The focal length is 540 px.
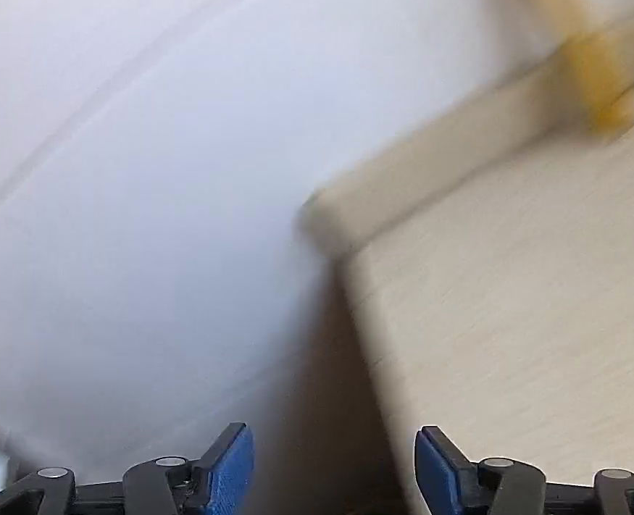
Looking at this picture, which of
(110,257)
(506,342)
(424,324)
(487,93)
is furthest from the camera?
(110,257)

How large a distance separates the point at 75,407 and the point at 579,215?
1.341ft

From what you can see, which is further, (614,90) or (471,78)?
(471,78)

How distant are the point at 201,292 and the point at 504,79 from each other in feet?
0.795

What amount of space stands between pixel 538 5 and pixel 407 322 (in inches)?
8.00

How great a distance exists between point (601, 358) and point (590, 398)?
0.018 meters

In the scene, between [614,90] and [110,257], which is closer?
[614,90]

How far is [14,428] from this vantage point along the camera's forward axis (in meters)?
0.428

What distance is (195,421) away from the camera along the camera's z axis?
45.3 centimetres

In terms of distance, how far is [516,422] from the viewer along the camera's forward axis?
7.74 inches

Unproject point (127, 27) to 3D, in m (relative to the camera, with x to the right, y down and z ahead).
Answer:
(-0.101, -0.125, 0.262)

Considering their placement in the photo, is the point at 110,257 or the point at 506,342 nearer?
the point at 506,342

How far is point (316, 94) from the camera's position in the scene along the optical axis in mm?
302

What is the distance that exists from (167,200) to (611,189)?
253mm

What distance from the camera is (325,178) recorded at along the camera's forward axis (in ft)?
1.090

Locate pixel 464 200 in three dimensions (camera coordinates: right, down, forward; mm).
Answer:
(84, -34, 302)

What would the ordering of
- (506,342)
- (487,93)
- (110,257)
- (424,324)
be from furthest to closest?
(110,257) → (487,93) → (424,324) → (506,342)

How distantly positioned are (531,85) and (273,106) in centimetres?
15.2

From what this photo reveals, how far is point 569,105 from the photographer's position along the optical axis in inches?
11.81

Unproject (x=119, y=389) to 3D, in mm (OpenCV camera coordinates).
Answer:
(-164, 105, 419)

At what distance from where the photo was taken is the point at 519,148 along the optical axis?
0.304 m

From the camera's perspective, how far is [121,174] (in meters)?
0.313

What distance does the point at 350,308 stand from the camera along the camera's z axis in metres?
0.399
